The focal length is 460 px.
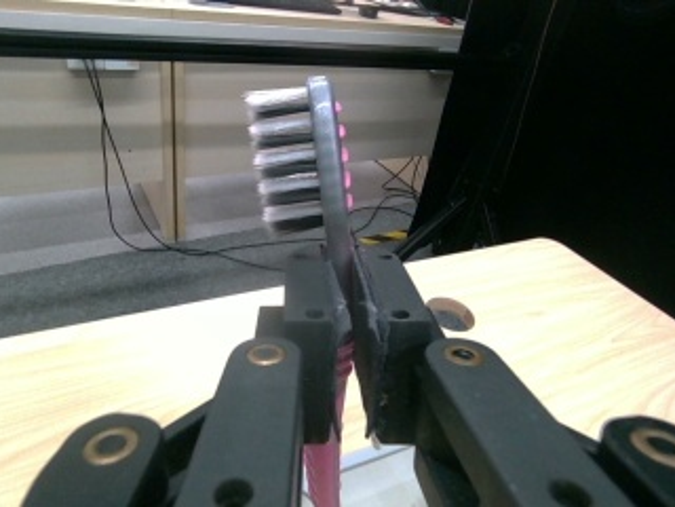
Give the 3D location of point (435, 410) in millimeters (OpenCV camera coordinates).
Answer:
(14, 23, 70)

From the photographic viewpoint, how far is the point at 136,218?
4.950 ft

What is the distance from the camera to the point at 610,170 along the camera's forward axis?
1.218 m

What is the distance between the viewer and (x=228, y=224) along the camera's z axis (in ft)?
5.634

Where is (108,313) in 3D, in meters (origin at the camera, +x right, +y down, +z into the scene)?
(-0.657, 0.173, 1.257)

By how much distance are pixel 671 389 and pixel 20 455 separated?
52.8 centimetres

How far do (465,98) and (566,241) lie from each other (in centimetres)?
50.2

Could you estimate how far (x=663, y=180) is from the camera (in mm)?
1118

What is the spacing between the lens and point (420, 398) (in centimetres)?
7.9

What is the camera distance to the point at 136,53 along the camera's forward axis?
81.5 centimetres

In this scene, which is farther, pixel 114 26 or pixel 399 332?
pixel 114 26

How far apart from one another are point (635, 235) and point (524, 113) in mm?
462

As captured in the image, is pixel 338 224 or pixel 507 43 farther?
pixel 507 43

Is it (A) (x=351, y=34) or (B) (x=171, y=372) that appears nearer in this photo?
(B) (x=171, y=372)

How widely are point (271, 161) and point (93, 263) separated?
1529 millimetres

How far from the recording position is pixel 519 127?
1428mm

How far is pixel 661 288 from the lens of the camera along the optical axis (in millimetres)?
1164

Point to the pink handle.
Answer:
(323, 465)
